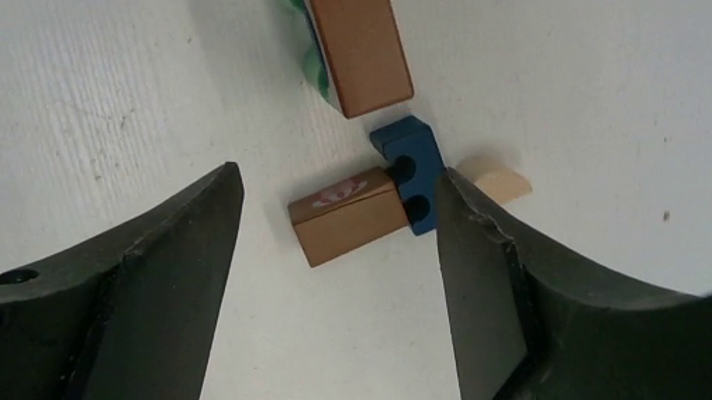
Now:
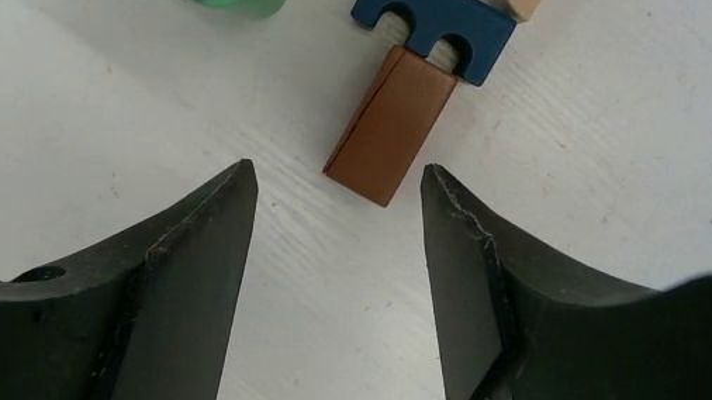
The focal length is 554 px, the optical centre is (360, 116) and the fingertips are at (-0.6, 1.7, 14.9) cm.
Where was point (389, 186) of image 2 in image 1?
[329, 255]
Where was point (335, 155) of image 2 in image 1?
[309, 217]
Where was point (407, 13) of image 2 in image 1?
[406, 159]
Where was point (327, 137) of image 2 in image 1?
[298, 188]
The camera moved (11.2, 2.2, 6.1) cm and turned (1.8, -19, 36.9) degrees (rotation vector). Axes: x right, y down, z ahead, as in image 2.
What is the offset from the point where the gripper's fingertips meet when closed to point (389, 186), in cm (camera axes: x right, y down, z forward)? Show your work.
In image 1: (329, 255)
Lens distortion: small
Without the rotation = (329, 255) rotated by (-1.8, 19, -36.9) degrees = (609, 212)
Disparity in x = 609 - 389 = 220 px
Pixels from centre = 609 - 360 = 249 px
Depth = (focal length × move right - pixels from centre × move ahead) / disparity = (554 × 11.2 - 249 × 6.1) / 220 = (6204.8 - 1518.9) / 220 = 4685.9 / 220 = 21.3 cm
Right of the camera = (x - centre x) × depth / focal length = (389 - 360) × 21.3 / 554 = 1.1 cm
Down from the camera = (y - centre y) × depth / focal length = (186 - 116) × 21.3 / 554 = 2.7 cm
Offset = (right, down, depth) - fingertips = (1.1, 2.7, 21.3) - (-0.6, 1.7, 14.9) = (1.7, 1.0, 6.4) cm
Would closing now pinch that exact spot? no
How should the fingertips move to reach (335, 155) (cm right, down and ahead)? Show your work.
In image 1: (309, 217)
Lens distortion: small
Without the rotation = (309, 217) rotated by (-1.8, 19, -36.9) degrees = (564, 190)
Disparity in x = 564 - 335 = 229 px
Pixels from centre = 564 - 360 = 204 px
Depth = (focal length × move right - pixels from centre × move ahead) / disparity = (554 × 11.2 - 204 × 6.1) / 229 = (6204.8 - 1244.4) / 229 = 4960.4 / 229 = 21.7 cm
Right of the camera = (x - centre x) × depth / focal length = (335 - 360) × 21.7 / 554 = -1.0 cm
Down from the camera = (y - centre y) × depth / focal length = (155 - 116) × 21.7 / 554 = 1.5 cm
Offset = (right, down, depth) - fingertips = (-1.0, 1.5, 21.7) - (-0.6, 1.7, 14.9) = (-0.4, -0.2, 6.8) cm
Would closing now pinch that exact spot? no
